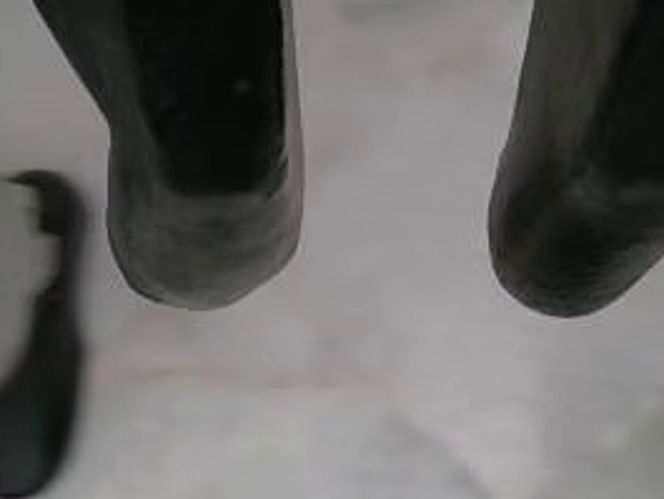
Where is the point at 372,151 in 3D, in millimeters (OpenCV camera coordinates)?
(25, -62, 631)

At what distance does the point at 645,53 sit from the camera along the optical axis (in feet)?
0.208

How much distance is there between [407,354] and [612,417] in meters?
0.131

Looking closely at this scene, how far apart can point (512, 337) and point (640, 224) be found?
1.769 ft

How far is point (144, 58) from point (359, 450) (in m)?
0.543

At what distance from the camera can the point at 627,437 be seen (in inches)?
23.65

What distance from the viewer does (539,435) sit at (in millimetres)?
598

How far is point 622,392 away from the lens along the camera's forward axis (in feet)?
1.990

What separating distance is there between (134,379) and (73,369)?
0.036m

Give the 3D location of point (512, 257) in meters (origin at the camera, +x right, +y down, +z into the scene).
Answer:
(0.018, 0.001, 0.098)

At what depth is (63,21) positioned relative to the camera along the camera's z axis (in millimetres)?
65

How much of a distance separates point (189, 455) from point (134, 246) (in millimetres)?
512

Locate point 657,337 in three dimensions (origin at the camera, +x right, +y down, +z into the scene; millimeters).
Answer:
(202, 55, 616)

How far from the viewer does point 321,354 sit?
60.0 centimetres

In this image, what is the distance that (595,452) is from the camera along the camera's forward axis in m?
0.597

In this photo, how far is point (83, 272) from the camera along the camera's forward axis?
602 millimetres

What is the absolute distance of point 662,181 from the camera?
7.4cm
